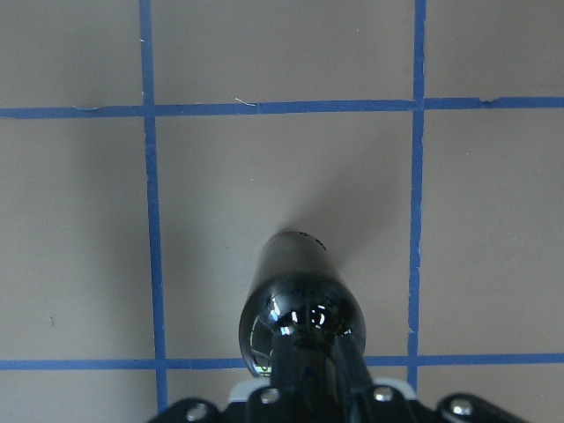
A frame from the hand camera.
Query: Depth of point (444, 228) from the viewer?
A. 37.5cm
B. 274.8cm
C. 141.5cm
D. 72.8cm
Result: A. 37.5cm
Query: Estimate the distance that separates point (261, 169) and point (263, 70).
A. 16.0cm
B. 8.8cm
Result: B. 8.8cm
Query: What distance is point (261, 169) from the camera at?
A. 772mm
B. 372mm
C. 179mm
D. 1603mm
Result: B. 372mm
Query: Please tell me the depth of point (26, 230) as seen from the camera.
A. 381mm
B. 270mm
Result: A. 381mm
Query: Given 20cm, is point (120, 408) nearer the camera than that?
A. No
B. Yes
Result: A. No
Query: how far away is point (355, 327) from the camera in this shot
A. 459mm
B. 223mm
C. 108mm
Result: B. 223mm
